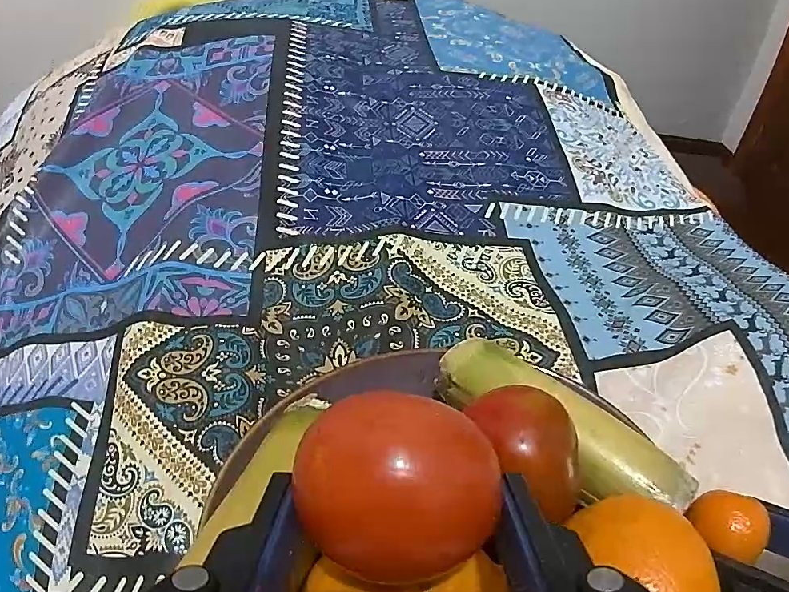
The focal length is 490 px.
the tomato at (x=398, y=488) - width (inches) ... 1.9
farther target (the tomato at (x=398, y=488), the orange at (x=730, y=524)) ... orange
